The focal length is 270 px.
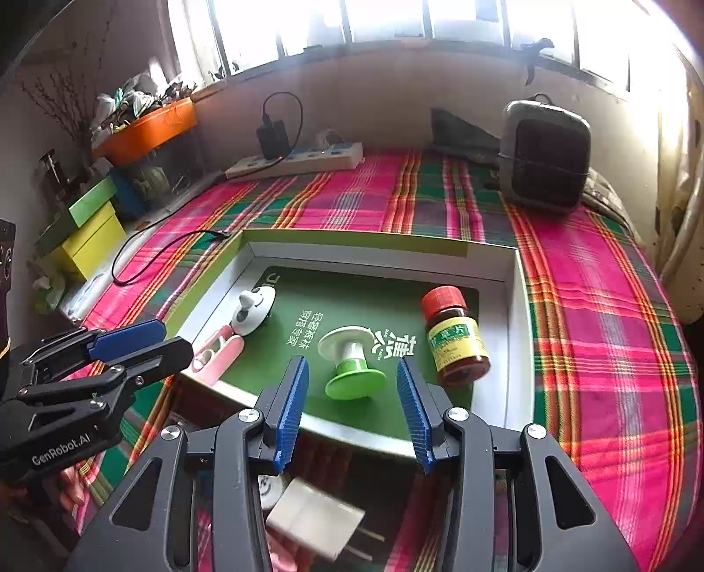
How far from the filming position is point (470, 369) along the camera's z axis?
0.425 feet

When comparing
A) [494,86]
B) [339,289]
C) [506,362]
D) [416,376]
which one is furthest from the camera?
[494,86]

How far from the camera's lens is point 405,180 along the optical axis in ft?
1.134

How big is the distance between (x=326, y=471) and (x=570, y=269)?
26.5cm

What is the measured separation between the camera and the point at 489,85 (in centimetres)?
30.4

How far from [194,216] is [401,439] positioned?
0.437 meters

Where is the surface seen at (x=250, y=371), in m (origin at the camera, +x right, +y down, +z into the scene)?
(-0.070, 0.053, 0.175)

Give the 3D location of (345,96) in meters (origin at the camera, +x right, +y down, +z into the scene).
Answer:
(-0.009, -0.362, 0.395)

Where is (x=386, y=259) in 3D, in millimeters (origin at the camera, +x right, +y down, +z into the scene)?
(29, -29, 213)

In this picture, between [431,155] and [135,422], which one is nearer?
[135,422]

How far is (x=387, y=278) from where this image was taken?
215 mm

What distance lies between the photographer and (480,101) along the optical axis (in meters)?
0.331

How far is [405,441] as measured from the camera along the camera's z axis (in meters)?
0.132

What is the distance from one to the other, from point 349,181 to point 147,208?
48.8 centimetres

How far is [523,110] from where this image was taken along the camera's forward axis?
0.196 meters

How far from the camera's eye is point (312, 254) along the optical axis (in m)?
0.238

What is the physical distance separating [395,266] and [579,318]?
0.538 feet

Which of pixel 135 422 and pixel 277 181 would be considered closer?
pixel 135 422

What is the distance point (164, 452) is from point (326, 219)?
0.275m

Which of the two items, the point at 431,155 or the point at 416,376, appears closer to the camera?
the point at 416,376

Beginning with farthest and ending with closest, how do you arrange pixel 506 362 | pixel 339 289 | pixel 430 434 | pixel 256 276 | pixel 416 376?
pixel 256 276 → pixel 339 289 → pixel 506 362 → pixel 416 376 → pixel 430 434

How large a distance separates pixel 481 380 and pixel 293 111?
54.0 cm

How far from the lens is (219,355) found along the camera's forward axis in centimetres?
16.8
